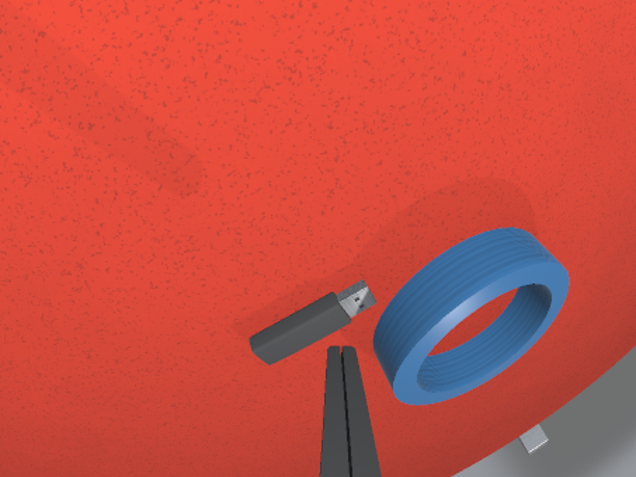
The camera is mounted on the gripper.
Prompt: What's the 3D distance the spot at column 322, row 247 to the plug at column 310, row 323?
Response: 0.030 m.

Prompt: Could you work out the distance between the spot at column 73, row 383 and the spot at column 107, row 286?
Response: 0.065 m.

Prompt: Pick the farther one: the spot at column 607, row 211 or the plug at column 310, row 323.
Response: The spot at column 607, row 211.

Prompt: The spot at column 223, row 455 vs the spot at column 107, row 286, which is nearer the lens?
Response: The spot at column 107, row 286.

